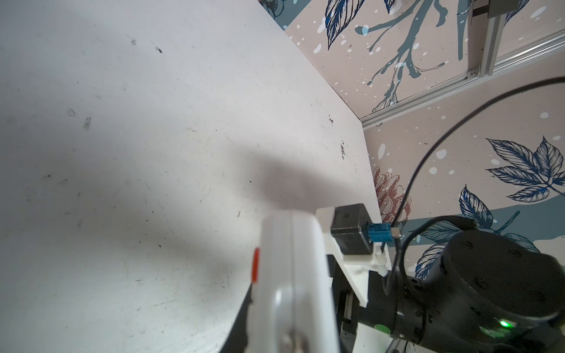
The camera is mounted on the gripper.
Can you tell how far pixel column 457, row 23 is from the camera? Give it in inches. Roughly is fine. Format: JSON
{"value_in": 21}
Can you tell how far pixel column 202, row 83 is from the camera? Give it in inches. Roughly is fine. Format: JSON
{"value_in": 10}
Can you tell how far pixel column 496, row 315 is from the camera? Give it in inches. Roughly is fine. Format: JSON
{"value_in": 5}
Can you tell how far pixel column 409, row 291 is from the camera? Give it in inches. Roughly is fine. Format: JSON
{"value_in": 8}
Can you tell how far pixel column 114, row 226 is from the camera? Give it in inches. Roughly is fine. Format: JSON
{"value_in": 6}
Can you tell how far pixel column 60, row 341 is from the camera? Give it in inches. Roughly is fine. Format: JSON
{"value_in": 5}
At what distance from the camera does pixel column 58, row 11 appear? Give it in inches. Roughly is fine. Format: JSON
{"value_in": 6}
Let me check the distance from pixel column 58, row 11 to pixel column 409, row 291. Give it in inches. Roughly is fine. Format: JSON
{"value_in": 15}
